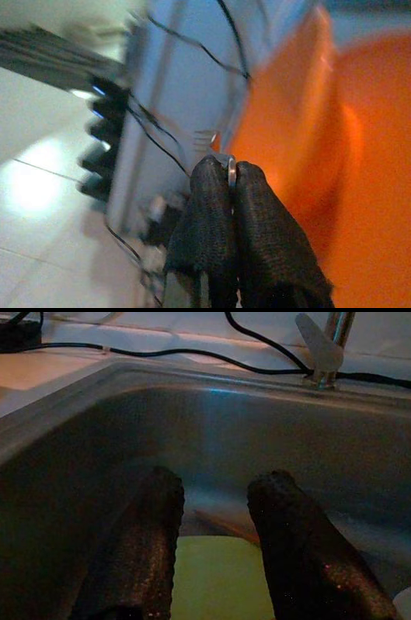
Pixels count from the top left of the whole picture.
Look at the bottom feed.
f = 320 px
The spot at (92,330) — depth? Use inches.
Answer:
Approximately 16.8 inches.
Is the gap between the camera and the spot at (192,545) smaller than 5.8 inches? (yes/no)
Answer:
No
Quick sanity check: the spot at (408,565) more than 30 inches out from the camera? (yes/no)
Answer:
No
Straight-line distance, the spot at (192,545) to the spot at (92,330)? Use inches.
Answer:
Around 12.9 inches.
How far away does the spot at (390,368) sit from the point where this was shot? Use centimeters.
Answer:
Maybe 39.8 centimeters.
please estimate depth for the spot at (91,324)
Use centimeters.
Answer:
Around 42.9 centimeters.
